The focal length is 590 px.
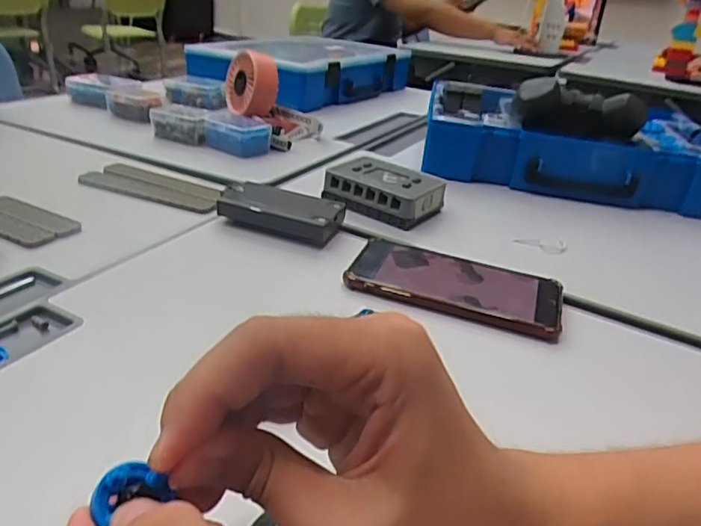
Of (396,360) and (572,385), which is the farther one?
(572,385)

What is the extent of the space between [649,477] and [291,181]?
0.482 meters

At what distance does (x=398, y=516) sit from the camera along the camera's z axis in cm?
18.0

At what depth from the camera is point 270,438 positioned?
0.198 m

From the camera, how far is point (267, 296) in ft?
1.411

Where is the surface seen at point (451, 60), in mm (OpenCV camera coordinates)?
(301, -607, 1754)

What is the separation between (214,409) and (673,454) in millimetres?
194

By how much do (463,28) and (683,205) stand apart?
1.702 metres

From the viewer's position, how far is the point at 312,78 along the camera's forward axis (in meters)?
0.922

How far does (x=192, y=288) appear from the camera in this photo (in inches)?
16.41

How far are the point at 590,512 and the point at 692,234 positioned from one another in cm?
53.8

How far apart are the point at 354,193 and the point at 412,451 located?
0.400 meters

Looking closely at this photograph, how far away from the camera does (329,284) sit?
0.445 m

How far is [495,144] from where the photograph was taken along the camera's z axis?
2.156ft

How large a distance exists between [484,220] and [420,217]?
9.8 centimetres

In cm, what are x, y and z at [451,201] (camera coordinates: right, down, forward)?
(10.7, -6.5, 61.9)

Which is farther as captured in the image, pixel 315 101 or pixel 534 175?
pixel 315 101

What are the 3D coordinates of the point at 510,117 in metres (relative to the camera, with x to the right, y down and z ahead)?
(0.191, -0.174, 0.700)

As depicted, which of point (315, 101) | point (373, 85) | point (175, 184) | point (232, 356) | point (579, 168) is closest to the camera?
point (232, 356)

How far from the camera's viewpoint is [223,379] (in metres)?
0.176

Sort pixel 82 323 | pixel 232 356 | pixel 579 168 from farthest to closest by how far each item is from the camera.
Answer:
pixel 579 168 → pixel 82 323 → pixel 232 356

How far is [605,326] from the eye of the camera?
0.437 meters

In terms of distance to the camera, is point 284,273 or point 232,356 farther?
point 284,273
